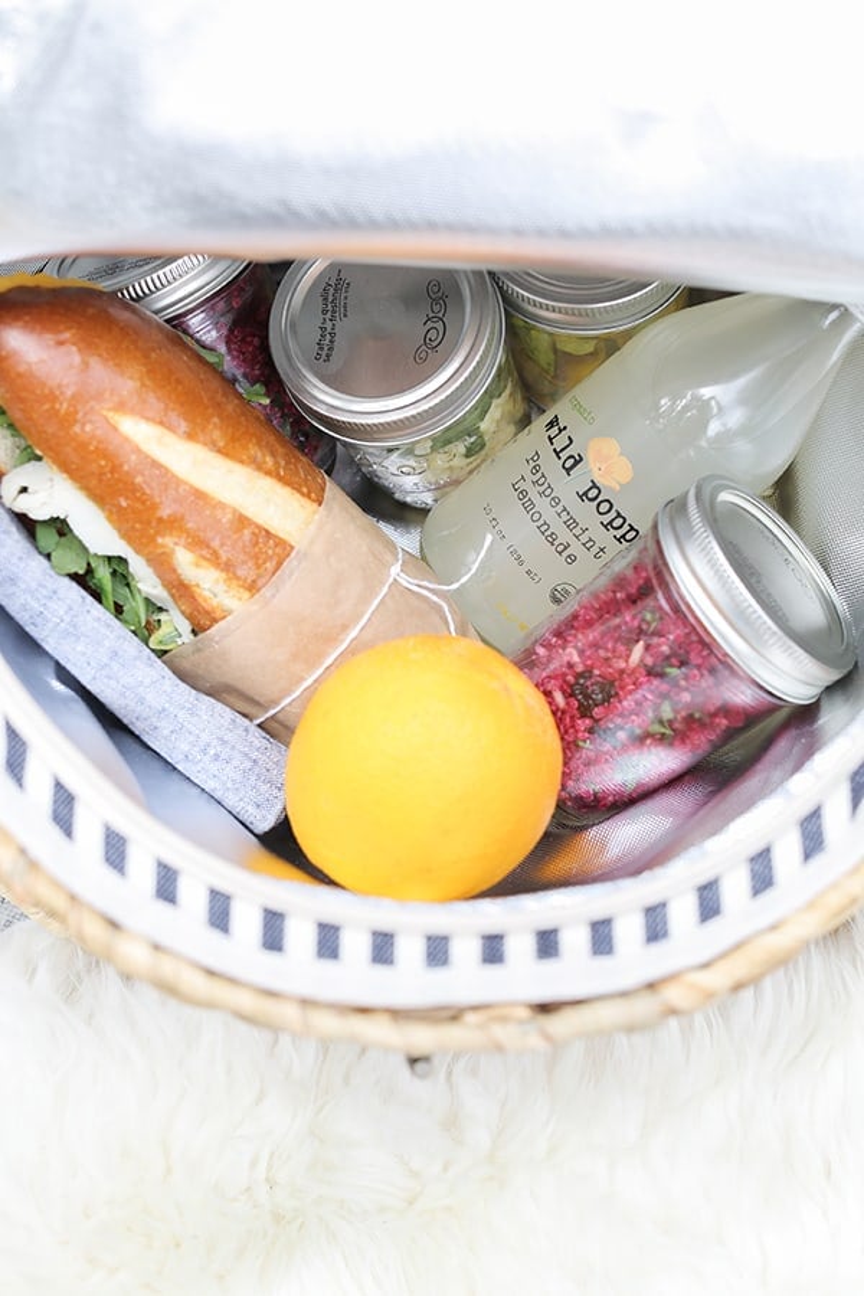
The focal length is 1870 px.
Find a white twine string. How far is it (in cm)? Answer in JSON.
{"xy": [367, 617], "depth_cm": 56.5}
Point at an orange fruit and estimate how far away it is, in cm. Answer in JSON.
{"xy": [424, 768], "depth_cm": 48.3}
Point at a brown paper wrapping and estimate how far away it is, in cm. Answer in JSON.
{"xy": [314, 618], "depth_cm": 55.6}
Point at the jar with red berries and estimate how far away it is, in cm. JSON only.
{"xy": [212, 323], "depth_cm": 59.6}
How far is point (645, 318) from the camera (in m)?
0.587
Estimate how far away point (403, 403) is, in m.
0.574
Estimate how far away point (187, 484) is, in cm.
53.9
